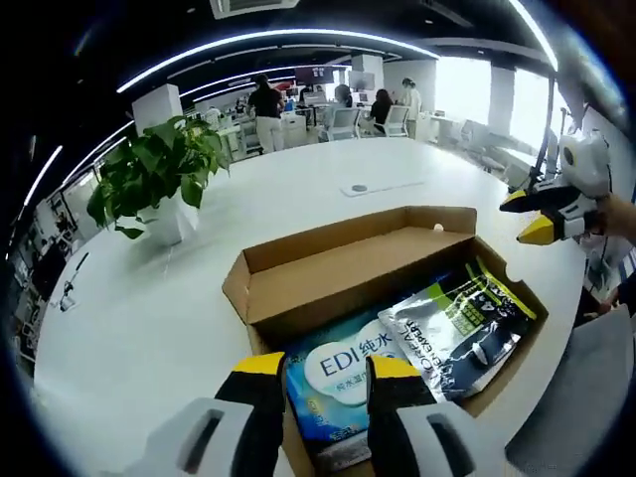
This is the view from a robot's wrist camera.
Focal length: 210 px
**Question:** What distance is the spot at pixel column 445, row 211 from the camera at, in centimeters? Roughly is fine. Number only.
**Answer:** 29

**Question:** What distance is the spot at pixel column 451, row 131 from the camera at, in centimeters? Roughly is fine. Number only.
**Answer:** 301

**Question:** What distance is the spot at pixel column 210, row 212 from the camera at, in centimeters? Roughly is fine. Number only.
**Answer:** 51

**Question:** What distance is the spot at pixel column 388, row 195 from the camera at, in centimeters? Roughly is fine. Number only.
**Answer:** 50

